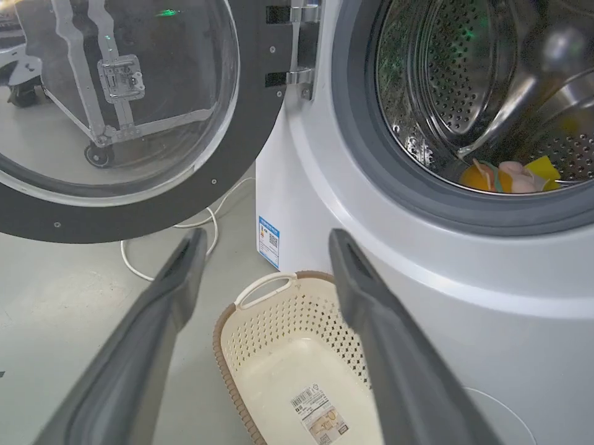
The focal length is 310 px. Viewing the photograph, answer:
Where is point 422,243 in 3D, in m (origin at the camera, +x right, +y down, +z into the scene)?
(0.157, 0.026, 0.402)

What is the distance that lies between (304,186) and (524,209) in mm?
283

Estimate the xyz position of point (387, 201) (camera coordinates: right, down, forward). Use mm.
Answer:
(118, -28, 420)

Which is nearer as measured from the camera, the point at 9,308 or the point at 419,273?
the point at 419,273

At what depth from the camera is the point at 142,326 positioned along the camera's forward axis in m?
0.069

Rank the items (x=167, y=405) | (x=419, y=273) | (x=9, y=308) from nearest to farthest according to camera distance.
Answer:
1. (x=419, y=273)
2. (x=167, y=405)
3. (x=9, y=308)

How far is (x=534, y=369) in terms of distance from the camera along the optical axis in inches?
13.39

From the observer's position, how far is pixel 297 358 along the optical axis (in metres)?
0.550

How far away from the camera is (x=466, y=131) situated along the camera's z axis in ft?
2.208

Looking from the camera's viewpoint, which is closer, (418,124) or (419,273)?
(419,273)

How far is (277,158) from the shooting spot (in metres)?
0.526

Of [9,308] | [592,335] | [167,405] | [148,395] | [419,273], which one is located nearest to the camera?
[148,395]

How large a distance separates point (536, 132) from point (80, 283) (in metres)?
0.979

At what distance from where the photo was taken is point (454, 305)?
1.253 ft

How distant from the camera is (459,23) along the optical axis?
602 millimetres

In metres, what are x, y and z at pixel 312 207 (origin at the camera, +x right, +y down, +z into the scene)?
(0.024, -0.025, 0.505)

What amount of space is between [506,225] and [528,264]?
0.044 m

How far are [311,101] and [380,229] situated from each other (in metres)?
0.209

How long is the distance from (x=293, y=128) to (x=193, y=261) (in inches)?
16.36

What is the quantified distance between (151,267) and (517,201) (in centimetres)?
68.7

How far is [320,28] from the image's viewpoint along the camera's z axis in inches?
15.26

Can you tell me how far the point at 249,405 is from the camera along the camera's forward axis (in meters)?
0.476

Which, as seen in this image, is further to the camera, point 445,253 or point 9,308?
point 9,308
